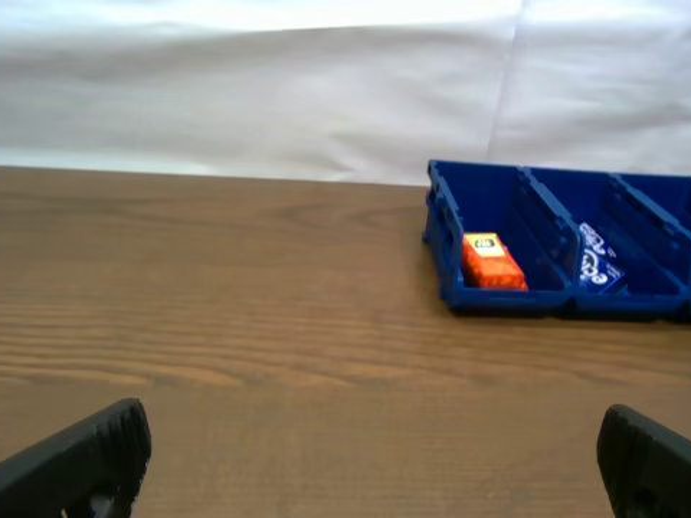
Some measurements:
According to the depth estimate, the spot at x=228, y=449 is 0.276 m from the camera.
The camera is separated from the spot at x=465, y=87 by 0.549 m.
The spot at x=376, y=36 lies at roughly 0.519 m from the camera.
